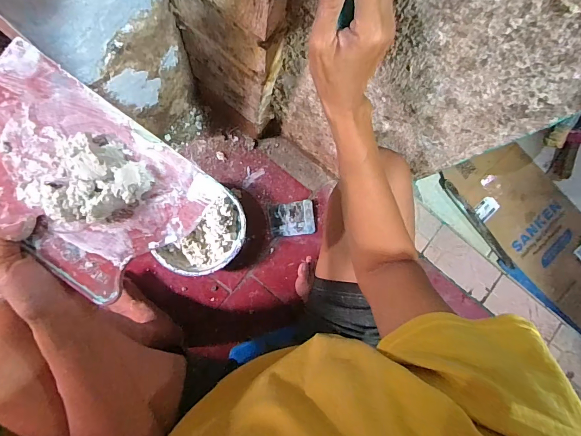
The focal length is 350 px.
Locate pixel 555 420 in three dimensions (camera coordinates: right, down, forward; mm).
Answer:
(156, 119, 203)

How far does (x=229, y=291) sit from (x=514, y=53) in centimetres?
66.2

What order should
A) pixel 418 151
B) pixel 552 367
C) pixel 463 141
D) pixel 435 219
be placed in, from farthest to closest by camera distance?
pixel 435 219, pixel 418 151, pixel 463 141, pixel 552 367

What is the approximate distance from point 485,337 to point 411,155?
299 mm

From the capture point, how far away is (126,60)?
521 mm

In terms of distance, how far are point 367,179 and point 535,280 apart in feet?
3.00

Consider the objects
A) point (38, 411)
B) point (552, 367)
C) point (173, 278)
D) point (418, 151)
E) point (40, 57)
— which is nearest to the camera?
point (552, 367)

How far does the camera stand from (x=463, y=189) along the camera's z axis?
99.0 cm

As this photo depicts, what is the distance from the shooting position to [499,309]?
2.811 feet

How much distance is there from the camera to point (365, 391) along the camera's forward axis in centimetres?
28.5

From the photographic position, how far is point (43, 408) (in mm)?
334

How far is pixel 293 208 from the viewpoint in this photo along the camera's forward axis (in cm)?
80.6

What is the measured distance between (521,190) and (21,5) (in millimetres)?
1124

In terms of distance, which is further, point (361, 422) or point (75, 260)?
point (75, 260)

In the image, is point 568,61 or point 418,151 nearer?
point 568,61

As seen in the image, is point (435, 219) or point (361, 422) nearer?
point (361, 422)

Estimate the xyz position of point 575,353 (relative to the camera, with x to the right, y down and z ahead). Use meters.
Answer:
(0.721, 0.343, 0.871)

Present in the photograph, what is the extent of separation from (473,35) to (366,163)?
14.3 cm

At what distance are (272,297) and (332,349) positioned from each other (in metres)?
0.40

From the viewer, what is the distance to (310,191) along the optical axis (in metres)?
0.81

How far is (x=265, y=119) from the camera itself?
28.67 inches

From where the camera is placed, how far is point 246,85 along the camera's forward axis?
0.58m

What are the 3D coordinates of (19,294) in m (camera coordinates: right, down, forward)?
(-0.210, 0.060, 0.272)
